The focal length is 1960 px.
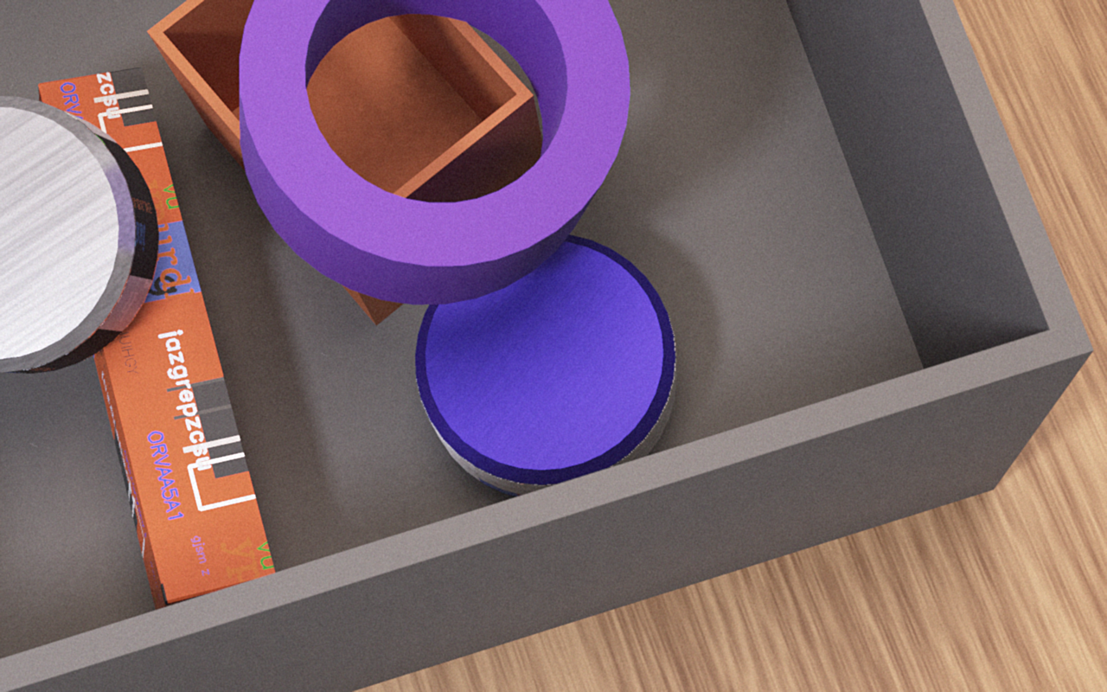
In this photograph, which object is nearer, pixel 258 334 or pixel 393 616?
pixel 393 616

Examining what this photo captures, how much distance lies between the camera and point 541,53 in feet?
1.952

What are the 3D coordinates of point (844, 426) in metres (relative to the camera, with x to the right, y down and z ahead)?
(0.072, 0.020, 0.485)

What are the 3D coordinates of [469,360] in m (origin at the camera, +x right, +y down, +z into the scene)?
(-0.027, 0.005, 0.634)

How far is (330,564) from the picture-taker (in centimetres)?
48.4

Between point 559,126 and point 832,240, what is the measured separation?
0.474 feet

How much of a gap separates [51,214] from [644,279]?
18.9 centimetres

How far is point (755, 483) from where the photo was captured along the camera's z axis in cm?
51.6

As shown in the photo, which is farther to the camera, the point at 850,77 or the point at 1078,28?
the point at 1078,28

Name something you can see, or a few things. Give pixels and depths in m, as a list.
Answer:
- box (170, 384): 0.627 m

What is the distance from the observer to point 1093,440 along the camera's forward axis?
0.651m

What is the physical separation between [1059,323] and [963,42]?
7.9 cm

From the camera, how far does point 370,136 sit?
0.692 m

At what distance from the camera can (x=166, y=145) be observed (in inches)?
27.57

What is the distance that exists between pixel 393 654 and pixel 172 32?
211 mm

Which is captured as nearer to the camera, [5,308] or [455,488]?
[5,308]

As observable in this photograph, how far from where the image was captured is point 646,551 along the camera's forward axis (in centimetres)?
56.3

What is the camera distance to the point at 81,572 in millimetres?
660
